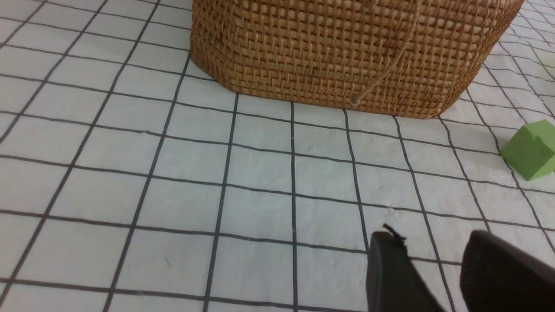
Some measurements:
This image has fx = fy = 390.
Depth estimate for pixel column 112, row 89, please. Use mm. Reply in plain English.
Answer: The estimated depth of pixel column 112, row 89 from the camera is 306 mm.
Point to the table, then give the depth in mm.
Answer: column 260, row 182, 269 mm
